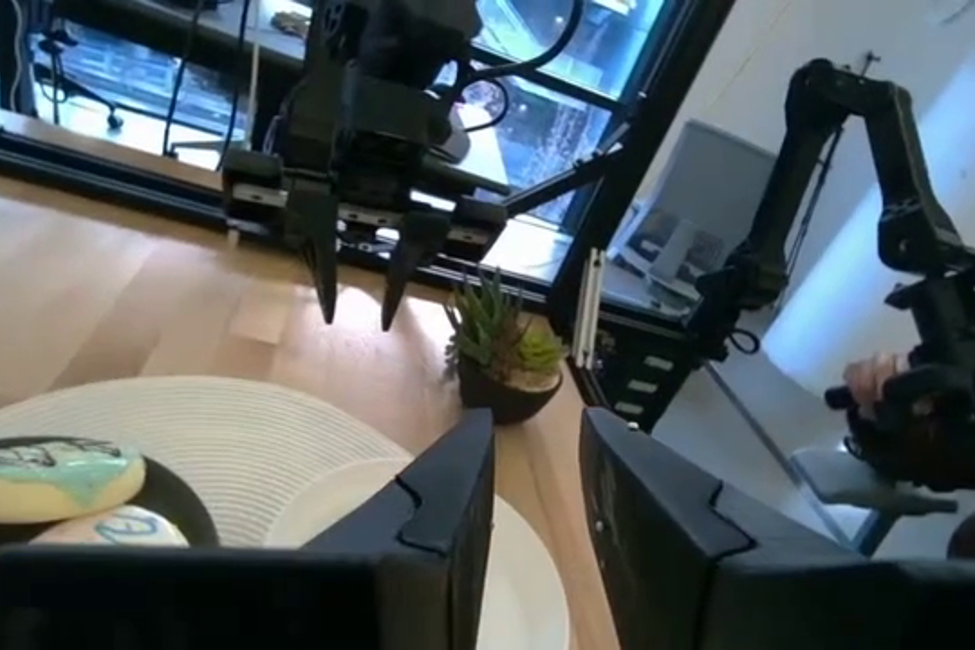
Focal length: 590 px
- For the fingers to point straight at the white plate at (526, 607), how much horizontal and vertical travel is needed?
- You'd go 1.1 inches right and 9.9 inches down.
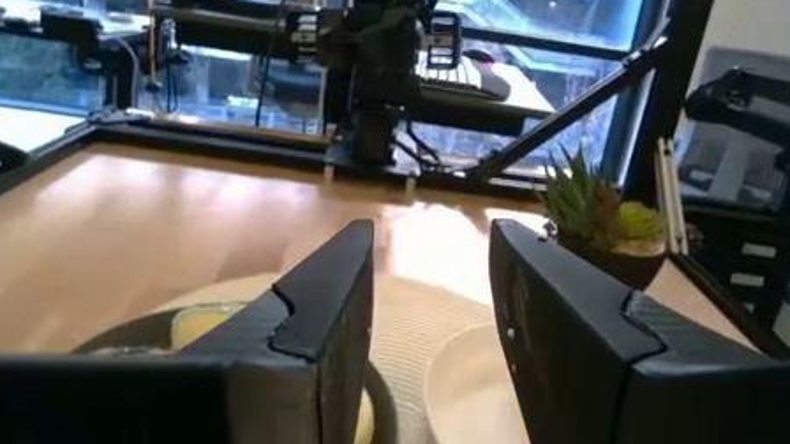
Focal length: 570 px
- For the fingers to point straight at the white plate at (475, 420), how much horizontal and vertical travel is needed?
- You'd go 1.8 inches right and 8.9 inches down.
